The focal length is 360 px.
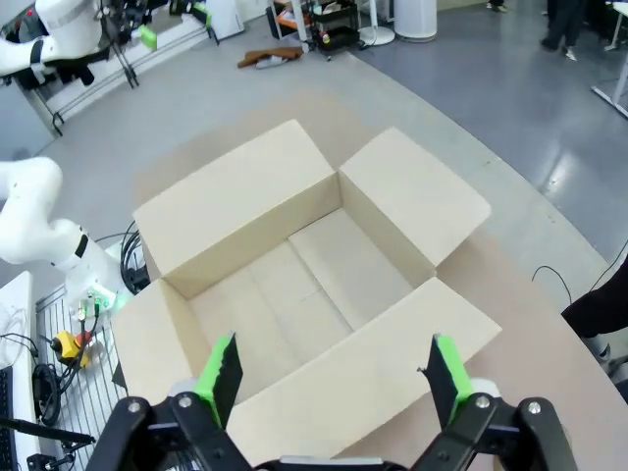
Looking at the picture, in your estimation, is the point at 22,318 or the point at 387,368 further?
the point at 22,318

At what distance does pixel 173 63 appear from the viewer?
10.924 feet

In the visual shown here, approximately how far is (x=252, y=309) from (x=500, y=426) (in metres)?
0.53

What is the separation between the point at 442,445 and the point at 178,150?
954 millimetres

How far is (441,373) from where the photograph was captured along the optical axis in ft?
0.38

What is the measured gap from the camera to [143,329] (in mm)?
487

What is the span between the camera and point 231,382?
0.399ft

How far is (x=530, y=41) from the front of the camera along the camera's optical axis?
2644mm

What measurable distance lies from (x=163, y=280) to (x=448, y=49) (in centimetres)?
310.4

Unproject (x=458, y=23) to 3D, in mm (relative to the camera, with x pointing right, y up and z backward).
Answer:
(1516, 2325, -2950)

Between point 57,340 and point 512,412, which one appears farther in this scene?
point 57,340

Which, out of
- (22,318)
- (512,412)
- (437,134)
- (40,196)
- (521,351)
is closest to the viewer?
(512,412)

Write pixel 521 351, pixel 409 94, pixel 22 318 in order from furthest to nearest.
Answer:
1. pixel 409 94
2. pixel 22 318
3. pixel 521 351

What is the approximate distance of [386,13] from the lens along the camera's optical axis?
9.697 feet

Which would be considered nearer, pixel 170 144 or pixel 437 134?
pixel 437 134

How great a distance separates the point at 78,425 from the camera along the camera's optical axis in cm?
64.4

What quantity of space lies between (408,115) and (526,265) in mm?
1250

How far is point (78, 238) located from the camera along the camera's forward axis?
686 millimetres

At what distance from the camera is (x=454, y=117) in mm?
2102

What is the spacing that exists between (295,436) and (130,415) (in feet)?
1.12

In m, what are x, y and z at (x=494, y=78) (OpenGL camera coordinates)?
(1.426, 1.311, -2.315)

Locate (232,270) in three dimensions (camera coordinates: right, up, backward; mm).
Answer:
(-151, -48, -627)

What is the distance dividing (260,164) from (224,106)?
7.432 feet
